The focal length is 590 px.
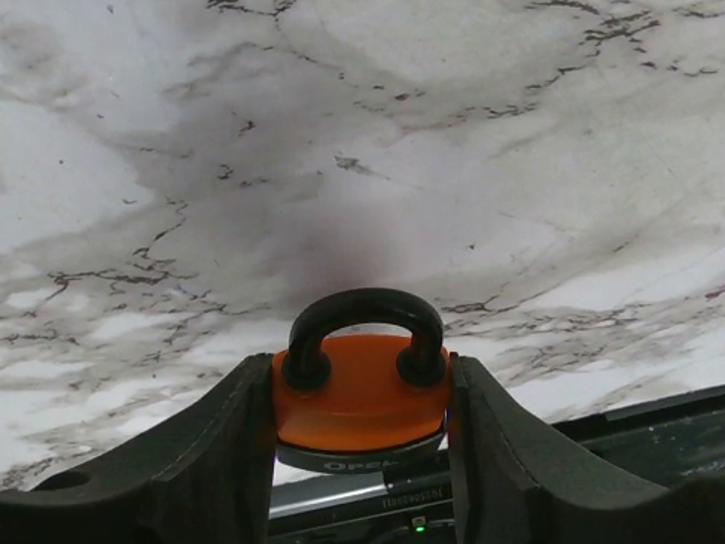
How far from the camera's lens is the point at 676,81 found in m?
0.128

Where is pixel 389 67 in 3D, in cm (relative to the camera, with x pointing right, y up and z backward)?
(0.6, 4.2, -12.1)

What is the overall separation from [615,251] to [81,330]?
160 mm

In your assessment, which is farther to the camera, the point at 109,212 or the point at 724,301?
the point at 724,301

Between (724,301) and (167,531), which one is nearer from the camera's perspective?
(167,531)

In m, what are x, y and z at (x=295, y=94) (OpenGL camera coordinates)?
(-0.014, 0.037, -0.123)

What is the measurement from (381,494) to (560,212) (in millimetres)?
201

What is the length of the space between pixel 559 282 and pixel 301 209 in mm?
84

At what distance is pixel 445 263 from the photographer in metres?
0.167

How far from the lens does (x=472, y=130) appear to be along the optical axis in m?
0.134

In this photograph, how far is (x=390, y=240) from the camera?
159 mm

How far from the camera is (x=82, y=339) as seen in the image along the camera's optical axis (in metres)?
0.179

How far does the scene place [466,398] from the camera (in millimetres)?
114

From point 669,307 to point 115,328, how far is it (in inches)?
7.09

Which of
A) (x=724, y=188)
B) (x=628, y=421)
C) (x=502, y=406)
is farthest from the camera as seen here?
(x=628, y=421)

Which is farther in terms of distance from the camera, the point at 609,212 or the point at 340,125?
the point at 609,212

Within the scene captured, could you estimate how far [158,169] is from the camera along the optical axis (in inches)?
5.31

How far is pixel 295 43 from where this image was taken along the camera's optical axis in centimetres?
11.5

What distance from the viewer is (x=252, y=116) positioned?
12.7cm

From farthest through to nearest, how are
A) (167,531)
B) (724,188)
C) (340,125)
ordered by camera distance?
(724,188) → (340,125) → (167,531)

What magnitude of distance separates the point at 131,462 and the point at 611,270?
14.8cm

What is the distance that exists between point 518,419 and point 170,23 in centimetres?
9.5

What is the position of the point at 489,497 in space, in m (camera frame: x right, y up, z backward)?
(0.020, -0.035, -0.089)
